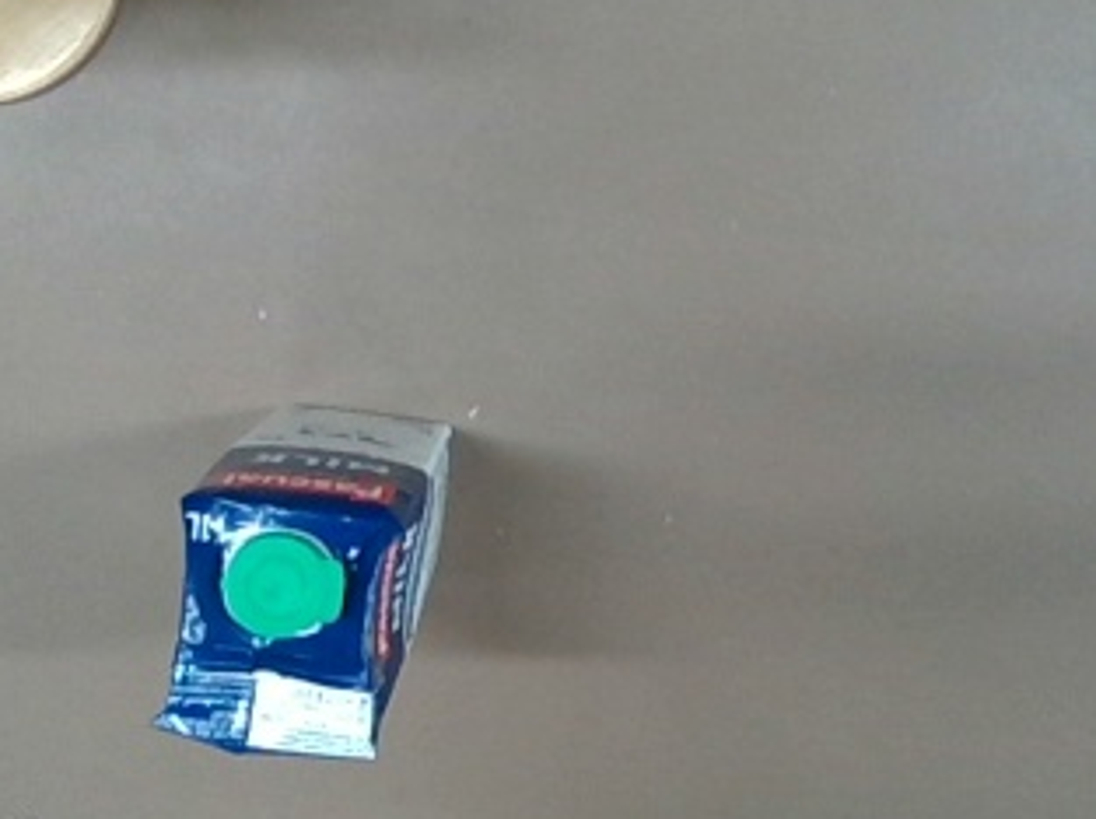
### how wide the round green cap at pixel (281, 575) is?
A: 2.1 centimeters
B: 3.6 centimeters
B

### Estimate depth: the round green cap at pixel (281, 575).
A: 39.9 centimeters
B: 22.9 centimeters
A

